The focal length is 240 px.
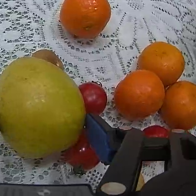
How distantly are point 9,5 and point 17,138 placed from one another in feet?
0.491

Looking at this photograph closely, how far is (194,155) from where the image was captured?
9.4cm

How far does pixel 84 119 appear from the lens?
149 millimetres

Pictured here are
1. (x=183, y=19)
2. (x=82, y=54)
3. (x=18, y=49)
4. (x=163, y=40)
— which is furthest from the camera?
(x=183, y=19)

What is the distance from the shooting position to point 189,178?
71 millimetres

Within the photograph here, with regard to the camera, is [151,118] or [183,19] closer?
[151,118]

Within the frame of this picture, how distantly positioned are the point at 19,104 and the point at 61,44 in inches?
4.43

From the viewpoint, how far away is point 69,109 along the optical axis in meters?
0.136

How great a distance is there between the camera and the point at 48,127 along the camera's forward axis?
0.129 m

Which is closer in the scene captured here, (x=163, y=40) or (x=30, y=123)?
(x=30, y=123)

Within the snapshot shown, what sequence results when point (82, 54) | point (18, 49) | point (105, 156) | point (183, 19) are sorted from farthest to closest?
point (183, 19) > point (82, 54) > point (18, 49) > point (105, 156)

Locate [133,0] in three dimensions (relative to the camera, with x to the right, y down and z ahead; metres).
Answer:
(0.049, -0.120, 0.285)

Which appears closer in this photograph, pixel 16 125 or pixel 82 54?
pixel 16 125

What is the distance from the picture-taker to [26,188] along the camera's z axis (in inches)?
2.46

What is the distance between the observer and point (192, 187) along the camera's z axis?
6.7 centimetres

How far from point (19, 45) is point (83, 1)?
7.1cm

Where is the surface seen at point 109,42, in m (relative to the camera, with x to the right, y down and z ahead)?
(0.013, -0.056, 0.247)

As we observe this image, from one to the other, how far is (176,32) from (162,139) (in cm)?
22.6

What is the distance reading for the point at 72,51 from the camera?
8.90 inches

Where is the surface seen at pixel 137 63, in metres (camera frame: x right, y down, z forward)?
(0.042, -0.035, 0.252)

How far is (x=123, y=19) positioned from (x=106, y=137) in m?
0.185

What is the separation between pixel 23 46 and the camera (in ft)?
0.684
